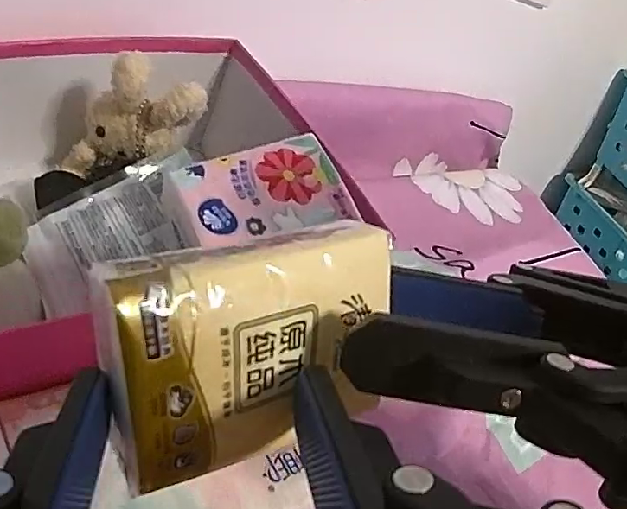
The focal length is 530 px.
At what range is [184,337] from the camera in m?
0.10

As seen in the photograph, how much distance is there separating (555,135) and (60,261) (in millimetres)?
772

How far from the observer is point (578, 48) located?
62.3cm

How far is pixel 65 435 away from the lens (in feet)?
0.28

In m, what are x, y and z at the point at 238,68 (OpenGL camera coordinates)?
(-0.045, 0.120, -0.326)

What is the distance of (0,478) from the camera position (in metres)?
0.07

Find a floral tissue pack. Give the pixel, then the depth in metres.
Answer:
[267,199], 0.216 metres

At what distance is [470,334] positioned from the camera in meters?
0.11

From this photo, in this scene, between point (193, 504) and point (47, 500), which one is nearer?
point (47, 500)

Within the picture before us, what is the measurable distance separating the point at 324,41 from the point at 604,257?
67.9 centimetres

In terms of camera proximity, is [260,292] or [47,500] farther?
[260,292]

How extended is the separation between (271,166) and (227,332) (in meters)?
0.13

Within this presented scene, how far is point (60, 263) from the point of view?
8.53 inches

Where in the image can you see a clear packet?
(103,233)

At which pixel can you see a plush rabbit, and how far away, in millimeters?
(129, 121), 259 millimeters

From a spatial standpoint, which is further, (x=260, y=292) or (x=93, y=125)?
(x=93, y=125)

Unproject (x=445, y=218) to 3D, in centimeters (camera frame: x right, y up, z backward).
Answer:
(11.9, 3.2, -46.5)

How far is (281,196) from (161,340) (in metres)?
0.13

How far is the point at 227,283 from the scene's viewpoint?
10.5 centimetres

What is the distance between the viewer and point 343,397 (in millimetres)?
131
